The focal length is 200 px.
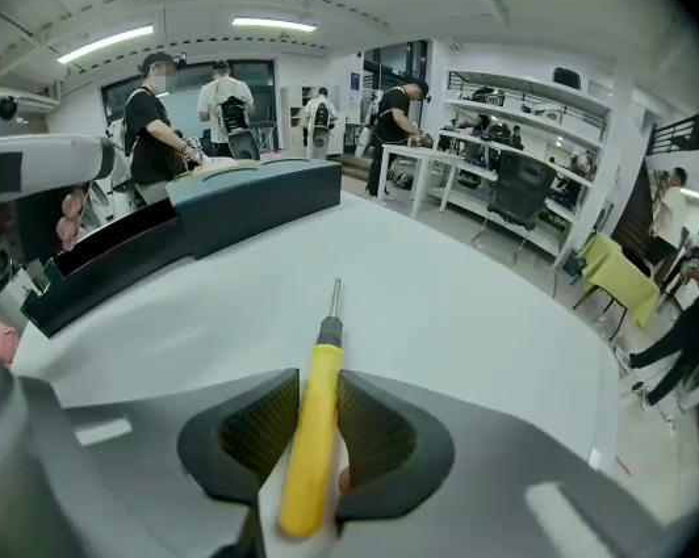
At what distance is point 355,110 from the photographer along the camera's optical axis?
4.37 metres

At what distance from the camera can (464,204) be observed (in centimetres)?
246.6

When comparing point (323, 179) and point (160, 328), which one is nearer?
point (160, 328)

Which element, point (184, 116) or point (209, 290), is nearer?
point (209, 290)

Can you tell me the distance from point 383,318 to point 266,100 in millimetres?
5605

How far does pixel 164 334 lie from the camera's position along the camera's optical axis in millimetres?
117

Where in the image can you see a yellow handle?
(313, 435)

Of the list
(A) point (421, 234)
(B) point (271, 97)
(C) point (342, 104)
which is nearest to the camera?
(A) point (421, 234)

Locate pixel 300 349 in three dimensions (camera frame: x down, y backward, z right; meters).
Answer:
(0.050, -0.131, -0.033)

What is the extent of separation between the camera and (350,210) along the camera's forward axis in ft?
1.01

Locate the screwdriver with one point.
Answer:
[321,370]

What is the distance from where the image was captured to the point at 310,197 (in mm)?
271

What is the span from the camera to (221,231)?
0.19 metres

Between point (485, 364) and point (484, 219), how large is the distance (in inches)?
124.62

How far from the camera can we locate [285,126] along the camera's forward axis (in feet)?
11.82

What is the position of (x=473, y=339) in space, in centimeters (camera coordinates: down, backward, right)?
(4.8, -14.9, 10.1)

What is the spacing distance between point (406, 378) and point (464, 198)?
3.12m

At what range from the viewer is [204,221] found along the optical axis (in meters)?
0.17

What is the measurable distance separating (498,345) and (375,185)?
9.075 feet
